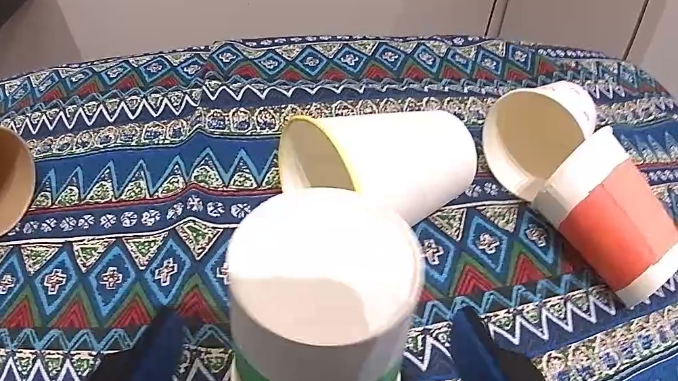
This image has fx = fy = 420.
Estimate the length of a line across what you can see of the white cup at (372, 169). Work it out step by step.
Physical size ≈ 10.8 cm
Edges: (280, 173), (476, 165)
Size in pixels = √((476 - 280)² + (173 - 165)²) = 196 px
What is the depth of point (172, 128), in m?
0.29
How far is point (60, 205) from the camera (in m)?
0.24
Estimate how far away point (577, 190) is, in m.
0.19
